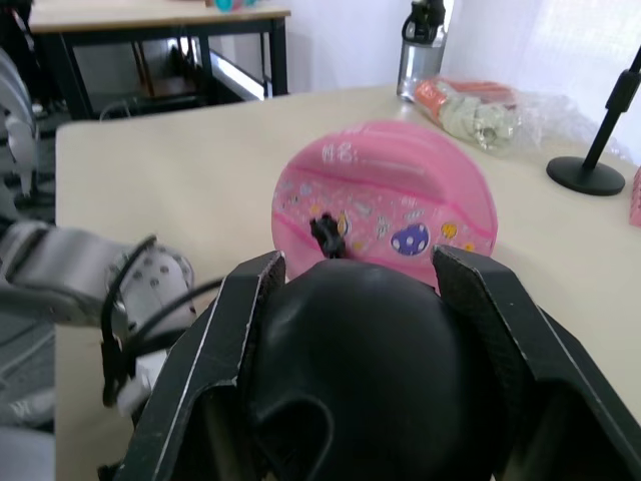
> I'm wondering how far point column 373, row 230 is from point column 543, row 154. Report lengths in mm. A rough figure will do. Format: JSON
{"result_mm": 460}
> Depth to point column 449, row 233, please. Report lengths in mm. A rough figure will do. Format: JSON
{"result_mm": 259}
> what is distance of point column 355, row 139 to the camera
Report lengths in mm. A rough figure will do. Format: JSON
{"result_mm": 301}
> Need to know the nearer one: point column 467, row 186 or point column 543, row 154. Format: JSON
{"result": "point column 467, row 186"}
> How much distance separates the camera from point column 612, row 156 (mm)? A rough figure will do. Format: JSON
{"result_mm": 611}
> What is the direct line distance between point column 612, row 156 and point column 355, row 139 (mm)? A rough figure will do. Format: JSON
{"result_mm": 537}
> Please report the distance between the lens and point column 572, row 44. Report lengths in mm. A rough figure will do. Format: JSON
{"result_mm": 660}
